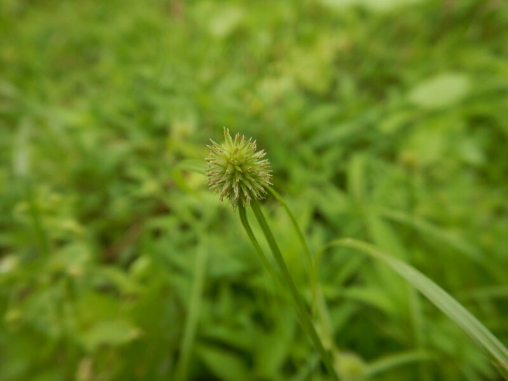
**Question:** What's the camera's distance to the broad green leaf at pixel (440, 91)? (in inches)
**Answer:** Depth: 5.7 in.

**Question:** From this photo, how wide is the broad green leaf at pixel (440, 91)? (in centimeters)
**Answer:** 1.3 cm

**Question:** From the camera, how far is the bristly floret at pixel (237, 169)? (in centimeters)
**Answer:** Close to 4.1 cm.

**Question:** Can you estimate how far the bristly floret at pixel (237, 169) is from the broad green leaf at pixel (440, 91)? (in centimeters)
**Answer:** I get 13.2 cm.

